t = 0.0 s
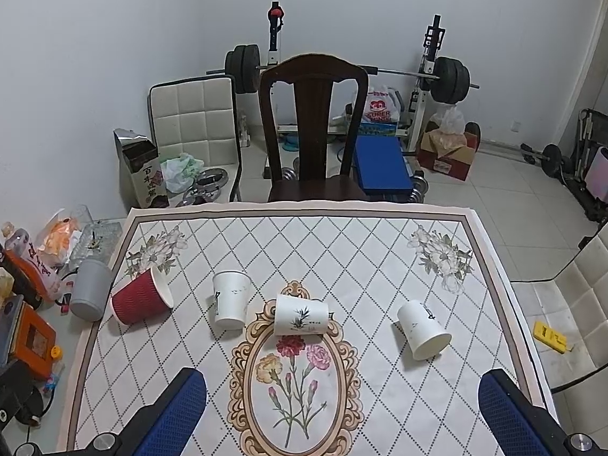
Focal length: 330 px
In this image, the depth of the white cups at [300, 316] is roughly 21 inches.
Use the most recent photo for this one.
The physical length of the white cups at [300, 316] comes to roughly 4 inches.
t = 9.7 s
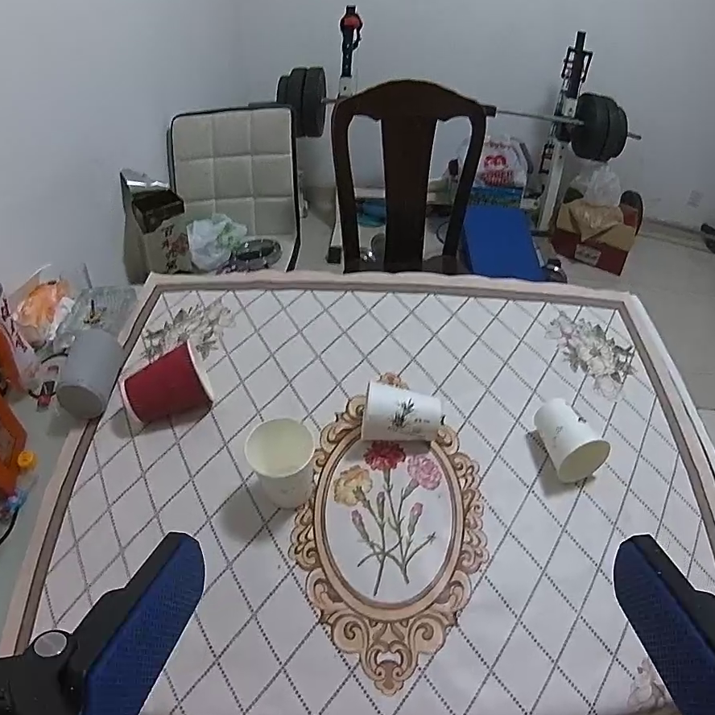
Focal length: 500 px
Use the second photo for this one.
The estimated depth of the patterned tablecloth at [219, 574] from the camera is 19 inches.
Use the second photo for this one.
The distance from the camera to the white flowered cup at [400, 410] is 23 inches.
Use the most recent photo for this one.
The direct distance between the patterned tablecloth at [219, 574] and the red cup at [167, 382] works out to 10 inches.
